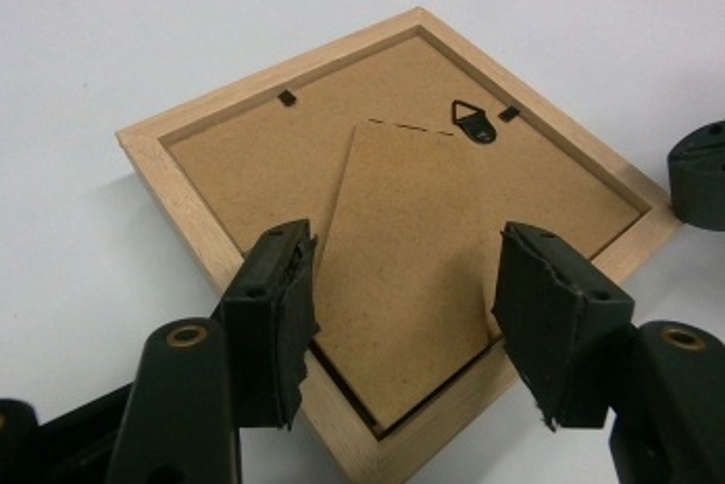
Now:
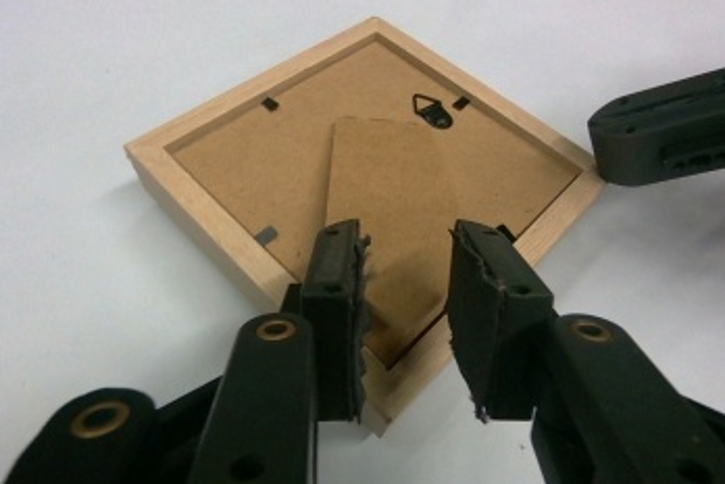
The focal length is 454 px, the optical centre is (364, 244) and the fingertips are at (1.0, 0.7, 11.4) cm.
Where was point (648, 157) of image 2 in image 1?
out of view
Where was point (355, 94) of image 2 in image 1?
[385, 95]
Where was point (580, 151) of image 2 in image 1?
[651, 185]
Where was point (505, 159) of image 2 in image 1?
[554, 187]
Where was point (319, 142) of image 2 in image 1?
[336, 147]
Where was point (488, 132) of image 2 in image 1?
[538, 152]
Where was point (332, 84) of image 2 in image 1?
[361, 81]
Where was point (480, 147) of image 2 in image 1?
[525, 169]
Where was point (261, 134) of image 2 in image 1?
[271, 132]
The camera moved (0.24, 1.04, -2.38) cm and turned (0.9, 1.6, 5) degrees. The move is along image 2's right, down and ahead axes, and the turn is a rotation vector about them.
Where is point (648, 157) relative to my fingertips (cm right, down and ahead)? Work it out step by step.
Match in image 1: out of view, so can't triangulate
Depth by eye ≈ 14.2 cm
Right of the camera = (x - centre x) · depth / focal length = (648 - 364) · 14.2 / 454 = 8.9 cm
Down from the camera = (y - centre y) · depth / focal length = (157 - 244) · 14.2 / 454 = -2.7 cm
From the fingertips = (right, down, depth) - fingertips = (8.9, -2.7, 14.2) - (1.0, 0.7, 11.4) = (7.9, -3.4, 2.8) cm
If I closed now, would that point be between the fingertips? no
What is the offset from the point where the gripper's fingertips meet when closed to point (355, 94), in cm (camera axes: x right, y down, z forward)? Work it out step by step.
Match in image 1: (385, 95)
Lens distortion: small
Corrected for the turn = (385, 95) rotated by (-0.9, -1.6, -5) degrees = (360, 102)
Parallax in y = 102 - 94 = 8 px, too small to triangulate
Depth by eye ≈ 17.6 cm
Right of the camera = (x - centre x) · depth / focal length = (355 - 364) · 17.6 / 454 = -0.3 cm
Down from the camera = (y - centre y) · depth / focal length = (94 - 244) · 17.6 / 454 = -5.8 cm
From the fingertips = (right, down, depth) - fingertips = (-0.3, -5.8, 17.6) - (1.0, 0.7, 11.4) = (-1.3, -6.5, 6.2) cm
If I closed now, would that point be between the fingertips? no
